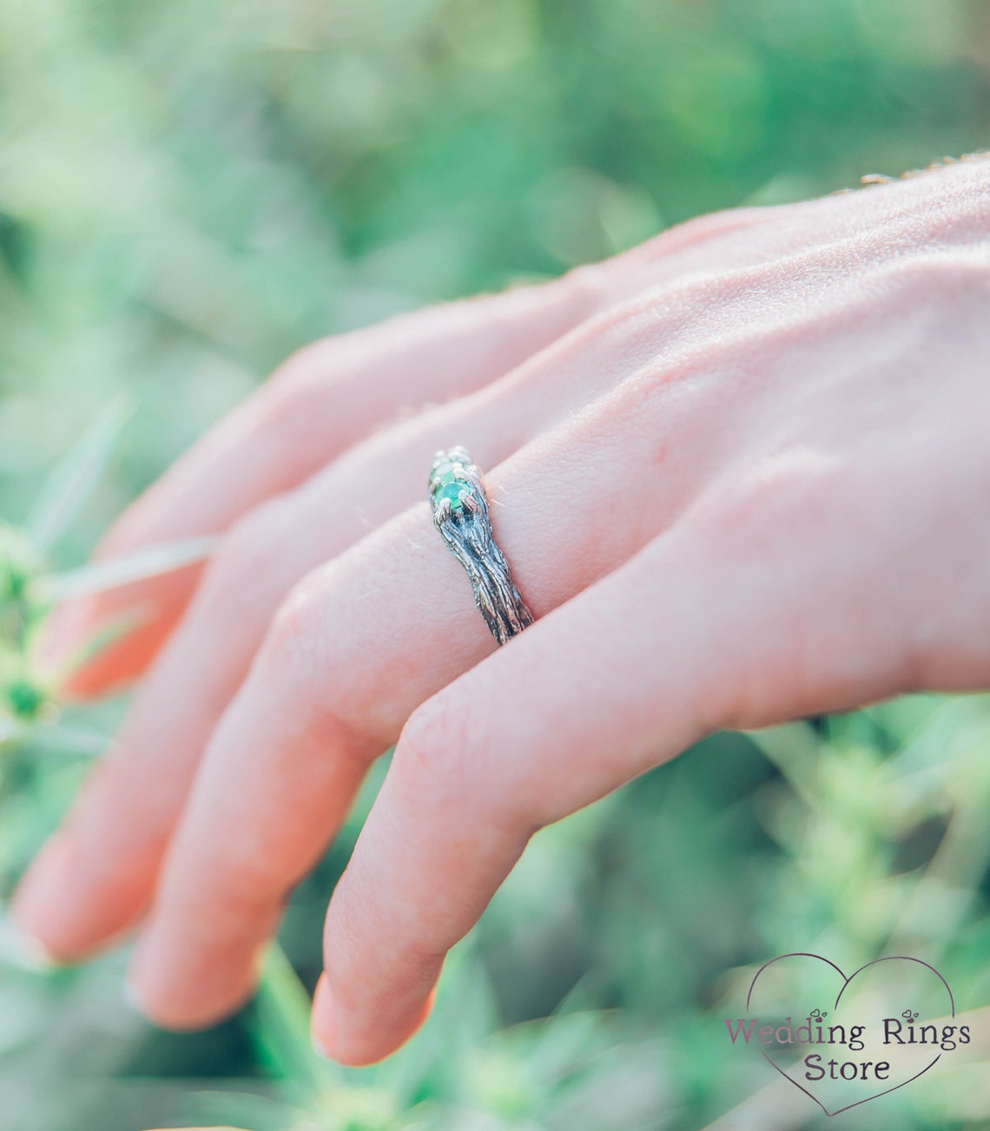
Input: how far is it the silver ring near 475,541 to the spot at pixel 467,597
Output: Roughly 0.6 cm in a straight line.
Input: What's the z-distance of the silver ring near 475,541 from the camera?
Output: It's roughly 11.4 cm from the lens.
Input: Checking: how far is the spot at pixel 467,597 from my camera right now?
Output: The spot at pixel 467,597 sits about 11.6 cm away.
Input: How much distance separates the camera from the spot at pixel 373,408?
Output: The camera is 15.2 cm from the spot at pixel 373,408.
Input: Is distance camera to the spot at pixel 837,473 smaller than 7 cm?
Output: No
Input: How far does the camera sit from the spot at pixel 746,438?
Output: 10.7 cm.
